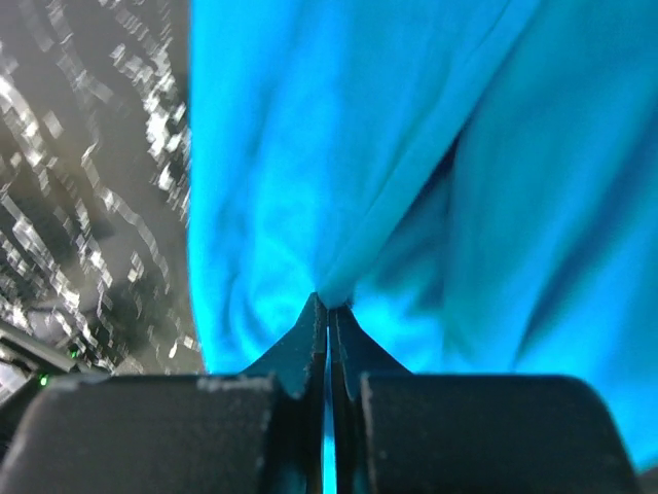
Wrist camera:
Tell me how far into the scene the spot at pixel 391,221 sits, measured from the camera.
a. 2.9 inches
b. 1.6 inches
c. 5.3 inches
c
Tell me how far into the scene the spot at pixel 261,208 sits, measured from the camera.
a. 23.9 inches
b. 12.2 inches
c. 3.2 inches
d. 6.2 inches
d
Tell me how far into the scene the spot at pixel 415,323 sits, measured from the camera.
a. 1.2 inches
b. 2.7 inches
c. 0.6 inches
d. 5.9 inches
d
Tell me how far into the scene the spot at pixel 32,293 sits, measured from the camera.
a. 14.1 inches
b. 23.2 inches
a
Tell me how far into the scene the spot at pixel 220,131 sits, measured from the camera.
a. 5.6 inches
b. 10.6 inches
a
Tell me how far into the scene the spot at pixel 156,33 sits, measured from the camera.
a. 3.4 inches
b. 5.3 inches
b
